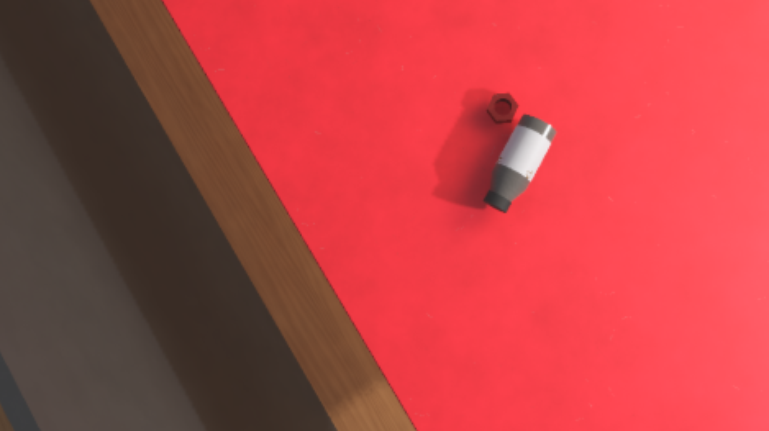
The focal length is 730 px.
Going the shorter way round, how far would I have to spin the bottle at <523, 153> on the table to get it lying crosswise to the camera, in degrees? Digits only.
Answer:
61
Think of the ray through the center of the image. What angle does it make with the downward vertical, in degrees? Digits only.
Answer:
7
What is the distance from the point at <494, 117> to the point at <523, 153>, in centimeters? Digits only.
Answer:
6.2
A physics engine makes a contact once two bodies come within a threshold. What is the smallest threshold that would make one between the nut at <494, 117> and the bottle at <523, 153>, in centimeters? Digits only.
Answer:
0.8
